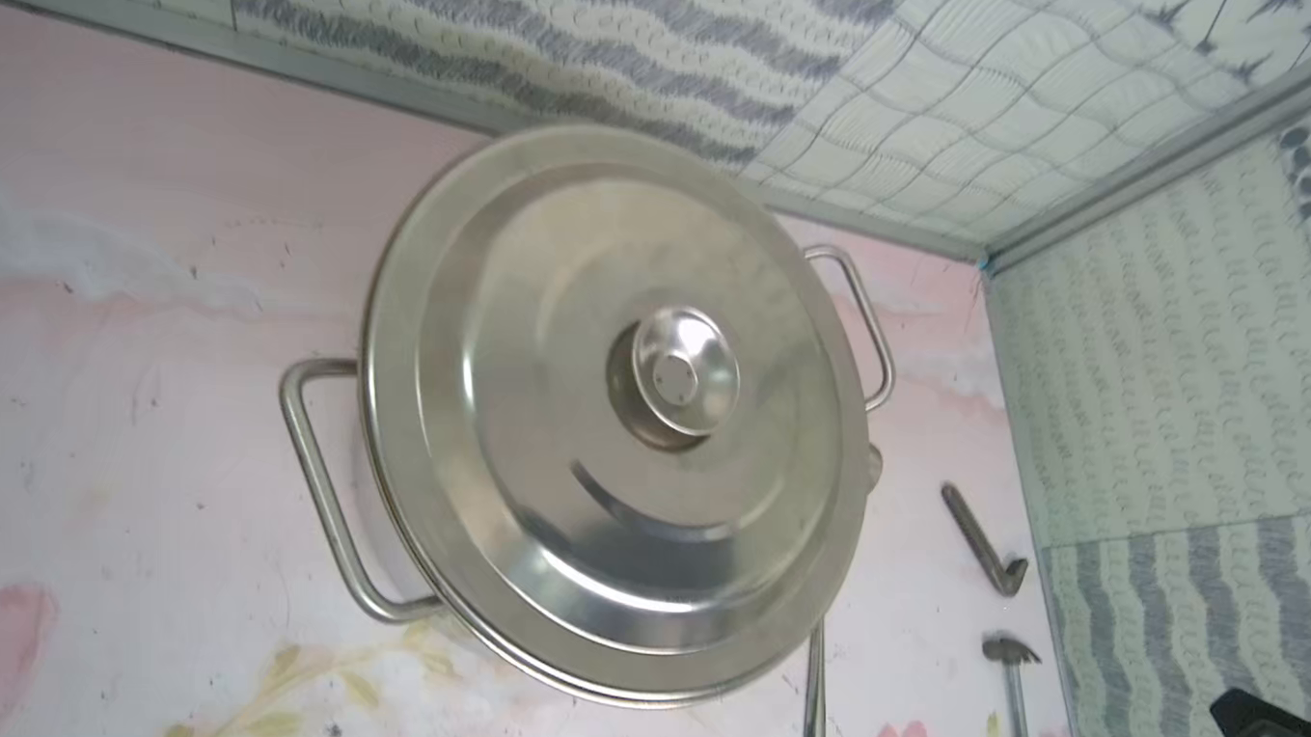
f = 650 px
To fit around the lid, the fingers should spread 26.4 cm.
